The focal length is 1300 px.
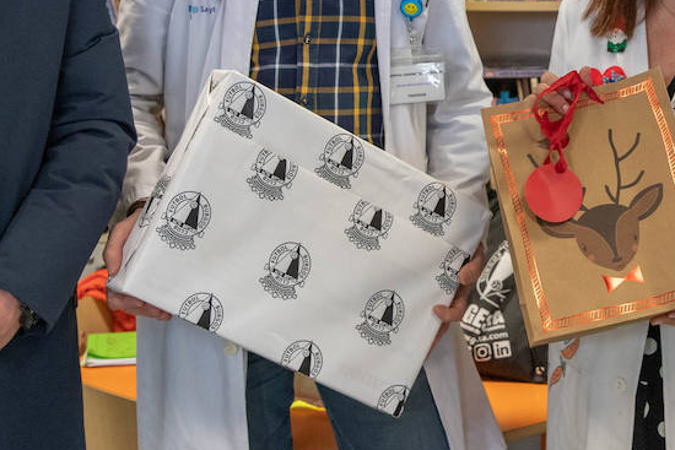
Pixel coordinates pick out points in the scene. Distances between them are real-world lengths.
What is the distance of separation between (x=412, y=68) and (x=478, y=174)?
0.72 ft

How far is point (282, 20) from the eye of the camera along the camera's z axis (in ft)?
6.98

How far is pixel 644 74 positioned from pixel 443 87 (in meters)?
0.38

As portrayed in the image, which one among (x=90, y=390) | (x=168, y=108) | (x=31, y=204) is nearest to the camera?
(x=31, y=204)

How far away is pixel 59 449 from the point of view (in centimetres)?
196

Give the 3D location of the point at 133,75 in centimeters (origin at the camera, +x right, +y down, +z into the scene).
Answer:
(-34, -26, 224)

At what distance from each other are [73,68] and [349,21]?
1.48 ft

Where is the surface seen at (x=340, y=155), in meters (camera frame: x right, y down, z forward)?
(0.01, -0.11, 1.99)

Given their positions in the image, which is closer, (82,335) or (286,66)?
(286,66)

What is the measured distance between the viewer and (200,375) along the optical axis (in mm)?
2160

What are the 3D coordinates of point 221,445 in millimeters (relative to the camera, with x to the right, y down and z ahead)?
(-181, 350, 2161)

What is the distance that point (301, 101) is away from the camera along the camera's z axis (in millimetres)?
2121

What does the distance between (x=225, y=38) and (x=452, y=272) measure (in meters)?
0.53

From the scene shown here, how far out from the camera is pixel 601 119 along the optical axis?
77.8 inches

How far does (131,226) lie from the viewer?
6.73ft

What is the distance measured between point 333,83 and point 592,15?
1.56 feet

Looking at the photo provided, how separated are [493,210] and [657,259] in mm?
1191

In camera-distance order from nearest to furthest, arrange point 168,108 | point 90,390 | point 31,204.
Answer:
point 31,204 → point 168,108 → point 90,390

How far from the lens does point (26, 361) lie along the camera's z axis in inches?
75.3

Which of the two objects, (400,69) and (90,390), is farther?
(90,390)

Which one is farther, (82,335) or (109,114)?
(82,335)

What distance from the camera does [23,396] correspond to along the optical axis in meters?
1.91

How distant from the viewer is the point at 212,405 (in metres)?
2.16
